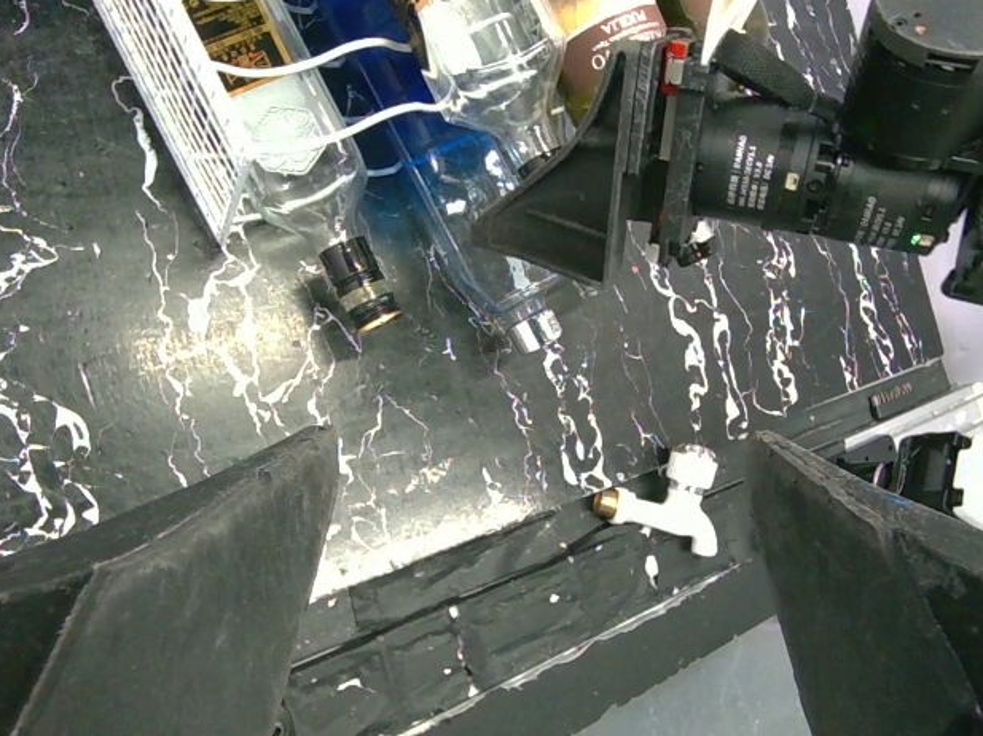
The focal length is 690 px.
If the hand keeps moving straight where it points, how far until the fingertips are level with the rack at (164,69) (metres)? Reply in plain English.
In the pointing direction, the distance still to close between the jaws and the rack at (164,69) is 0.241 m.
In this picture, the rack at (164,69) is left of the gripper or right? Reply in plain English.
With the gripper as reference, the rack at (164,69) sits to the left.
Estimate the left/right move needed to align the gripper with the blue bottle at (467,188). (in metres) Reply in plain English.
To line the gripper up with the blue bottle at (467,188), it needs to move 0.049 m to the left.
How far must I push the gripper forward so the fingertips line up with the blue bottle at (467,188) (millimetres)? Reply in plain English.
The along-axis distance from the fingertips to the blue bottle at (467,188) works out to 273 mm.
